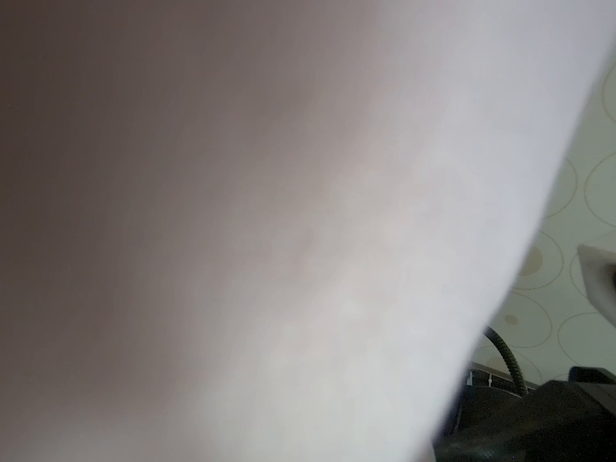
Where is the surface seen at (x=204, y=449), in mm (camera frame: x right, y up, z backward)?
(-27, -53, -77)

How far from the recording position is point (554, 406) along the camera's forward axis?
0.142 m

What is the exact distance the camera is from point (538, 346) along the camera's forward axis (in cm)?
48.1

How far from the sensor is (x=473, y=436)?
0.139 meters

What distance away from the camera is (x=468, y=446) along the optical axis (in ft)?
0.442

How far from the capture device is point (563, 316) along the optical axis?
45.6cm

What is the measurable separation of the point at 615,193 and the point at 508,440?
1.315 feet

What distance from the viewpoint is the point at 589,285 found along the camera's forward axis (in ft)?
0.429

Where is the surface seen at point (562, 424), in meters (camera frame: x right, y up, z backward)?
(0.101, -0.072, -0.132)

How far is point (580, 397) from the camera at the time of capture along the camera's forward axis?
145mm

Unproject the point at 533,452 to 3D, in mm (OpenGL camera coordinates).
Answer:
(87, -81, -127)

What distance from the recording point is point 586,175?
395mm

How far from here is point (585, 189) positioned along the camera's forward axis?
1.314 ft
